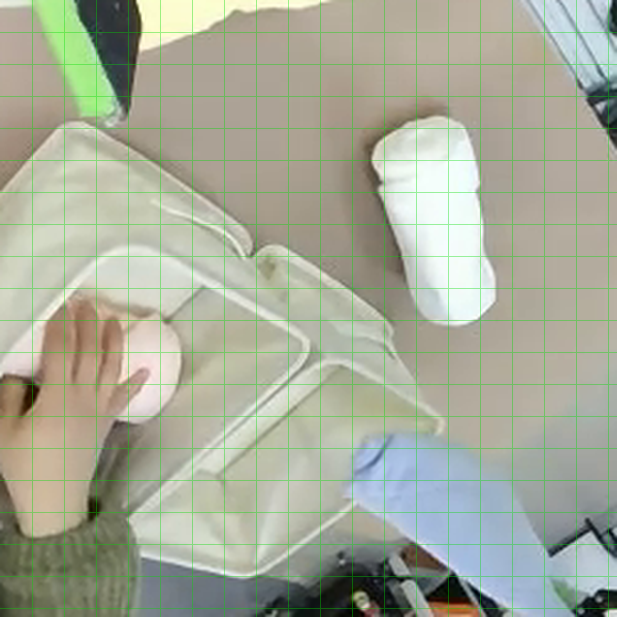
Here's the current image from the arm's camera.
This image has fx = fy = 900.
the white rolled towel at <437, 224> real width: 0.078 m
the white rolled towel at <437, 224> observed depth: 0.763 m
